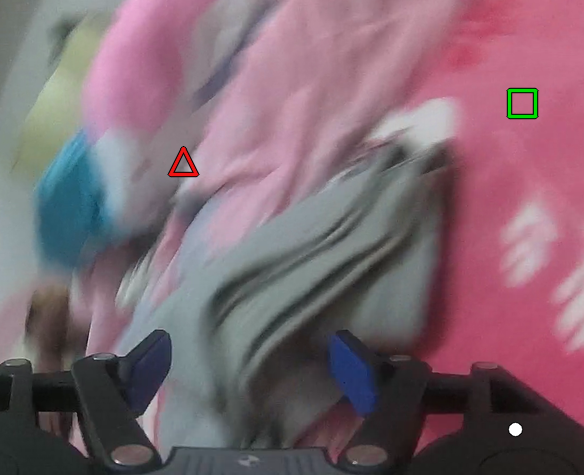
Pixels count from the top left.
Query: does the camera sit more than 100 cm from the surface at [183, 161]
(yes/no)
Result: no
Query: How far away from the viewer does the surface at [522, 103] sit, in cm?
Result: 22.2
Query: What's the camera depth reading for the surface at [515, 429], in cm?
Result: 6.2
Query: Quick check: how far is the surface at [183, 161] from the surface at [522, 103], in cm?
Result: 61.4
